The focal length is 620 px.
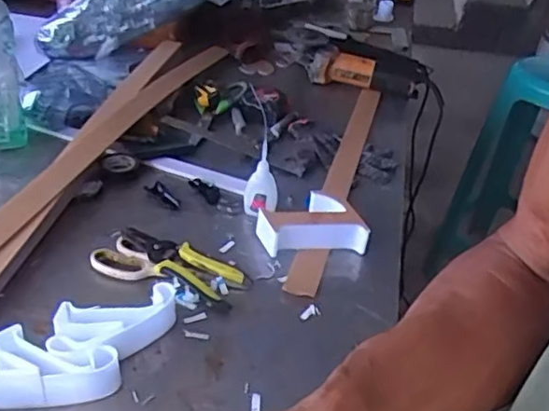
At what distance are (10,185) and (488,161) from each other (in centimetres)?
140.2

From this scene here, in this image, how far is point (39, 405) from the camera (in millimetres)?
584

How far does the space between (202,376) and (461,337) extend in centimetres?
36.5

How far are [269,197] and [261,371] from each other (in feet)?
0.900

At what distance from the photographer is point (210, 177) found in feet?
3.042

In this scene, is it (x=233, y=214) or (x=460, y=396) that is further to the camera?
(x=233, y=214)

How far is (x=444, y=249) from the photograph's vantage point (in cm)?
208.1

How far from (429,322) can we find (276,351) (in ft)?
1.196

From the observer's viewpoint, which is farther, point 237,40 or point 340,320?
point 237,40

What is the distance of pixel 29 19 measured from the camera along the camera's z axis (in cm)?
135.7

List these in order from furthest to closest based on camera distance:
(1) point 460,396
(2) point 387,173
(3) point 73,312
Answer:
(2) point 387,173
(3) point 73,312
(1) point 460,396

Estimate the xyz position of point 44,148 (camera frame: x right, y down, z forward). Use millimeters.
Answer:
(-371, -92, 999)

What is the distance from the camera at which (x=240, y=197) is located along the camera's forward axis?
2.933 ft

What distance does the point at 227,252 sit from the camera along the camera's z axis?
2.608 feet

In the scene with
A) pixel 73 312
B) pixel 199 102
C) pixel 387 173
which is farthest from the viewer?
pixel 199 102

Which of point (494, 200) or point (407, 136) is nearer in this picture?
point (407, 136)

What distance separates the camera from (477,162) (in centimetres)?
178.6

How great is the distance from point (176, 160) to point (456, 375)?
706 millimetres

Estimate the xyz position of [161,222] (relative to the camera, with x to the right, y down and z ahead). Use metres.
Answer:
(-0.152, 0.022, 0.831)

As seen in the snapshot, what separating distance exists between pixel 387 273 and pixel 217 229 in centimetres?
23.2

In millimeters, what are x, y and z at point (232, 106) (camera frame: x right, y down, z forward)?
(-77, -180, 1122)

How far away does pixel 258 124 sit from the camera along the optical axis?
42.60 inches

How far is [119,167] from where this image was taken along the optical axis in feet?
3.043
